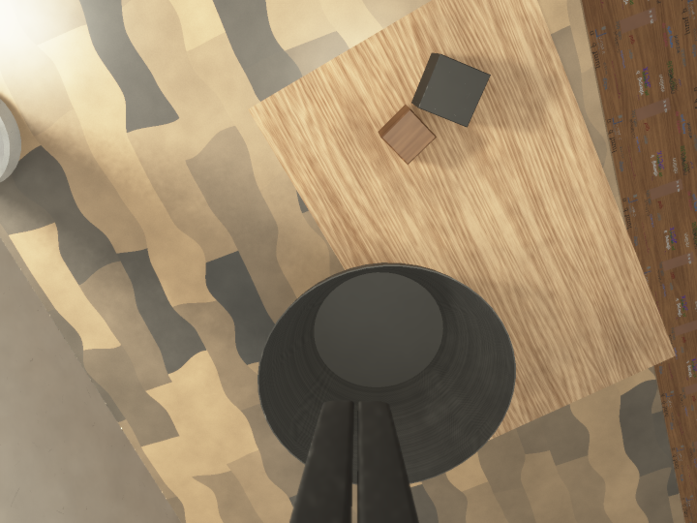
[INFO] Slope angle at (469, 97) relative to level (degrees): 0
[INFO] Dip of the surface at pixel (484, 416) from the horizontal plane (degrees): 70
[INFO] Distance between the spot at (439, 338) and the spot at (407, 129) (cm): 20.4
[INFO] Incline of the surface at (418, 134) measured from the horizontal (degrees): 0
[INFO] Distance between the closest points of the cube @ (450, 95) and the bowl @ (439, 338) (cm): 11.1
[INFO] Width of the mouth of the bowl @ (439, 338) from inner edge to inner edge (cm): 20.3
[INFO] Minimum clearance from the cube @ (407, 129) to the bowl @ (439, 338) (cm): 7.8
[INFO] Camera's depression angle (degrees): 69
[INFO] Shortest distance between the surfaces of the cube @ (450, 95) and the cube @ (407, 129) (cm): 0.4
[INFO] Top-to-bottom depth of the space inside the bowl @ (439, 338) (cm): 8.8
